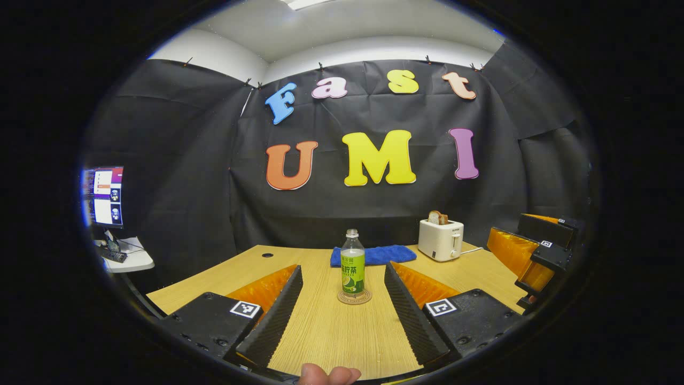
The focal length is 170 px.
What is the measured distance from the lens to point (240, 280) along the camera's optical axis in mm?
385

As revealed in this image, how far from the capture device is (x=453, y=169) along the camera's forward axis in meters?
0.665

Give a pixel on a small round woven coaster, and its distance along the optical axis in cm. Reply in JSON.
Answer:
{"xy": [354, 298], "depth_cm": 34.3}

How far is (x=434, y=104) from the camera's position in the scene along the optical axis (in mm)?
687

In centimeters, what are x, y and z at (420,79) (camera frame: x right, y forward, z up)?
(47.3, 70.4, 79.1)

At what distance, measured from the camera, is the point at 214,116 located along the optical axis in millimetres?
720

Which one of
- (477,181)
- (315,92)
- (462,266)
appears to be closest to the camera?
(462,266)

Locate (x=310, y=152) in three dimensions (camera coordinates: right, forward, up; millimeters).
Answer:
(-150, 802, 243)

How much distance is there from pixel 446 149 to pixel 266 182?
90.9 cm

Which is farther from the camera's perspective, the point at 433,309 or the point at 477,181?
the point at 477,181

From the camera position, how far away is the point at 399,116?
2.398 feet

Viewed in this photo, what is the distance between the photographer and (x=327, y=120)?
2.662 feet

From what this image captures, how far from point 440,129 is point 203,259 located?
1.418m

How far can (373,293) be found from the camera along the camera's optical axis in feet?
1.197

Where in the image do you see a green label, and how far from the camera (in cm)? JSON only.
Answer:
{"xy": [352, 264], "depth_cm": 35.1}

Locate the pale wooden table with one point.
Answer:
(332, 331)

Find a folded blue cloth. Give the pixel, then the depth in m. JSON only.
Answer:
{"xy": [372, 255], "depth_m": 0.602}

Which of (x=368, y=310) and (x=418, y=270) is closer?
(x=368, y=310)

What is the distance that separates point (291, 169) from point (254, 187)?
23.4 centimetres

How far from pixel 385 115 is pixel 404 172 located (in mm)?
348

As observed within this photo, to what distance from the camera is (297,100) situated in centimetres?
88.3
